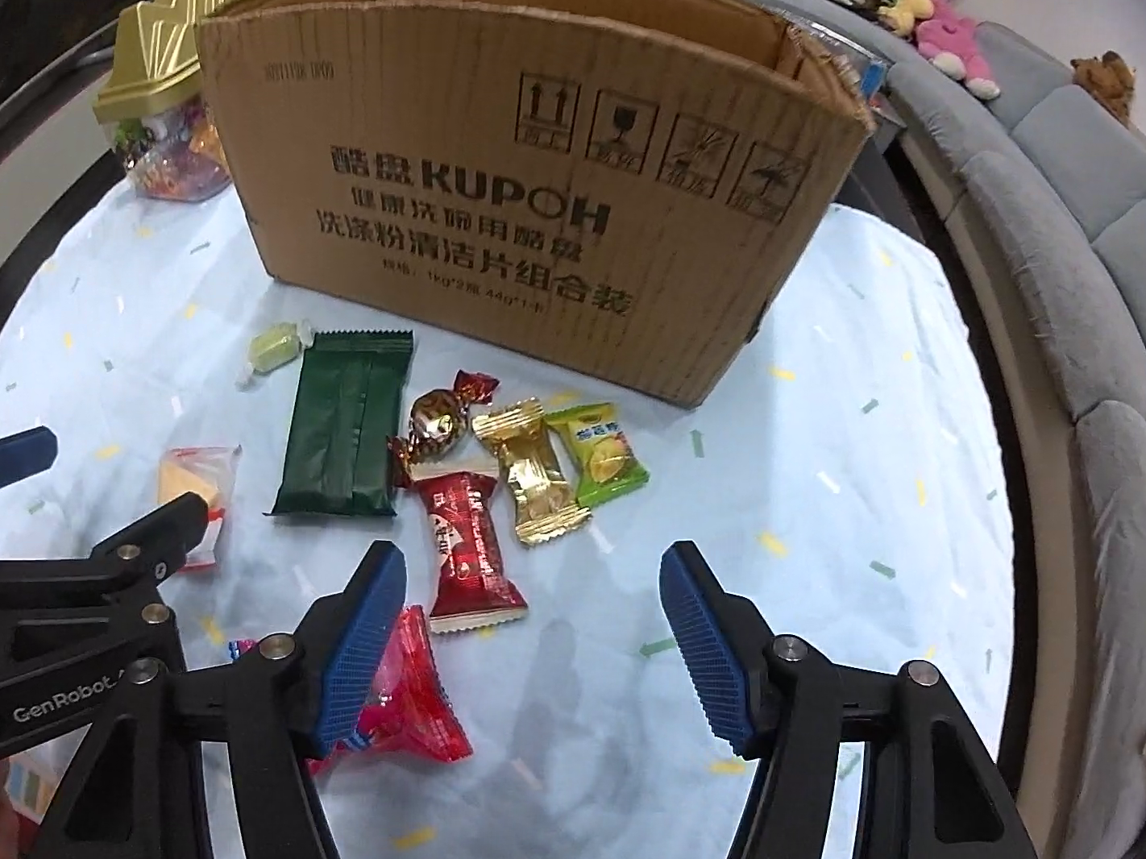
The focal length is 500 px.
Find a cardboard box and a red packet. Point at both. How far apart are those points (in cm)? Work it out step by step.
Cardboard box: pixel (526, 199), depth: about 14.7 cm
Red packet: pixel (470, 545), depth: about 16.5 cm
Offset across the image: about 11.4 cm
Depth offset = 16.5 - 14.7 = 1.8 cm
Straight-line distance = sqrt(offset across the image^2 + depth offset^2) = sqrt(11.4^2 + 1.8^2) = 11.5 cm
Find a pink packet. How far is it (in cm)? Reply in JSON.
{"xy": [405, 707], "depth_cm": 13.3}
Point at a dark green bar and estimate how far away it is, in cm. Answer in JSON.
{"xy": [349, 425], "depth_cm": 19.1}
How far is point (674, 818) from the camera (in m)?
0.13
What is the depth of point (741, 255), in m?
0.14
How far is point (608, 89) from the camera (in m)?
0.11
